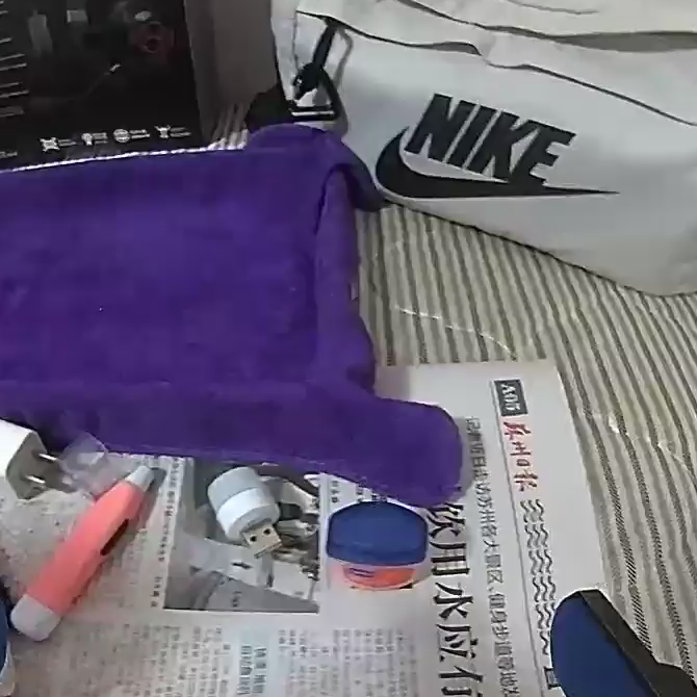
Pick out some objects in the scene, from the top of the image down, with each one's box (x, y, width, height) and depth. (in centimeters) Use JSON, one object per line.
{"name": "white power adapter", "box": [207, 466, 76, 91], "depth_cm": 24.2}
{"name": "pink pen", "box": [10, 467, 146, 174], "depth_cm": 23.7}

